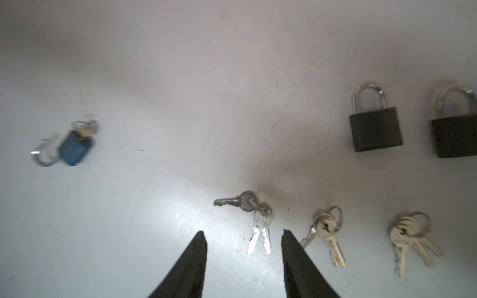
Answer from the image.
As the image shows it, is the black padlock seen at (375, 125) left or right of the blue padlock seen at (77, 144)?
Answer:
right
Say the robot moves its gripper 6.9 centimeters forward in the direction it's pointing. Would the fingertips end up past where they'd be level with the key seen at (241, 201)? (Y/N)
Answer:
Y
Which direction, right or left, gets the black padlock seen at (375, 125) over to the key?
Answer:
left
To get the key to the black padlock seen at (375, 125), which way does it have to go in the frame: down or up?
Answer:
up
Which way in the image, up or down, should the robot move the key to put it at the blue padlock seen at (77, 144)?
Answer:
up
